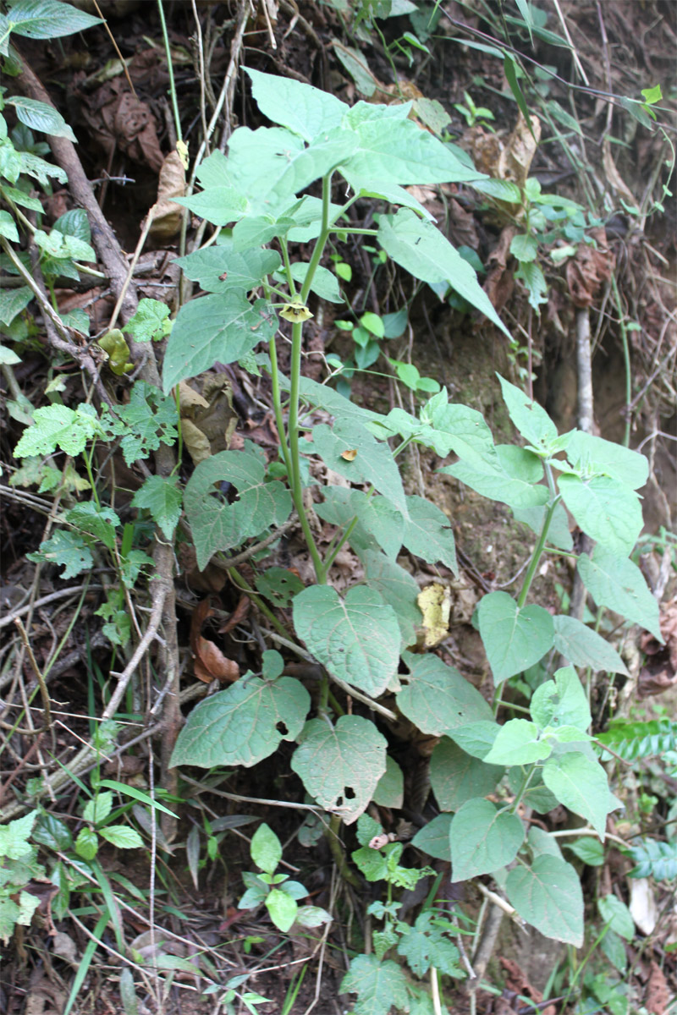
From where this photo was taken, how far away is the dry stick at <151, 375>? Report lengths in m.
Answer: I'd say 0.740 metres.
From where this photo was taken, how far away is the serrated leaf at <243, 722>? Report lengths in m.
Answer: I'd say 0.677 metres.
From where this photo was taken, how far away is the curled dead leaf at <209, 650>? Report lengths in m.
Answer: I'd say 0.737 metres.
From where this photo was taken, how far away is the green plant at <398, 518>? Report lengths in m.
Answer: I'd say 0.701 metres.
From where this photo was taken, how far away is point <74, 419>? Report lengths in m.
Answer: I'd say 0.670 metres.
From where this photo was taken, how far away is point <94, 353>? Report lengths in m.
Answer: I'd say 0.722 metres.
